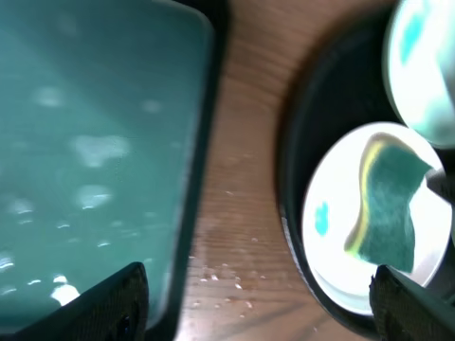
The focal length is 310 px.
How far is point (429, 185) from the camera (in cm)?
32.0
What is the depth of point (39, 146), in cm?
20.7
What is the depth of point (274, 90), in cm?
27.5
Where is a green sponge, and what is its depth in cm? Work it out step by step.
Position in the image: (381, 240)
Edges: (377, 264), (400, 140)
Size in pixels = sqrt((400 - 377)^2 + (264 - 140)^2) = 126 px
Physical size ≈ 12.3 cm
Depth = focal length * physical size / size in pixels = 310 * 12.3 / 126 = 30.3 cm
